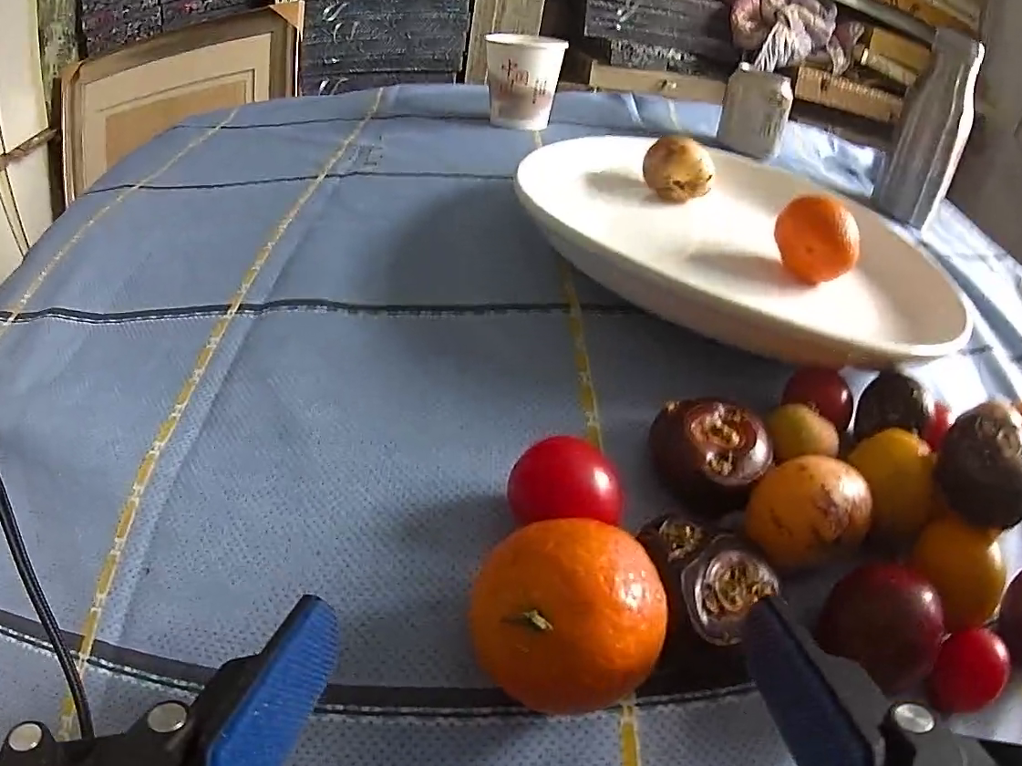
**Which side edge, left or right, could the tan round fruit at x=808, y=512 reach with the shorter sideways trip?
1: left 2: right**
2

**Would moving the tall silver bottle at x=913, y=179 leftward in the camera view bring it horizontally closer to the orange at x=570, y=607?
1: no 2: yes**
2

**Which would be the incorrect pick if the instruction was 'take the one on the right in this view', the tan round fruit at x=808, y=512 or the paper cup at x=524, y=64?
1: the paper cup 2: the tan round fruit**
1

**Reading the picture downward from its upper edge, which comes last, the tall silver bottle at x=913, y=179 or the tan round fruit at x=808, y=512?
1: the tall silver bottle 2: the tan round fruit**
2

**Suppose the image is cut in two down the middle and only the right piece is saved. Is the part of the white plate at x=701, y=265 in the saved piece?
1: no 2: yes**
2

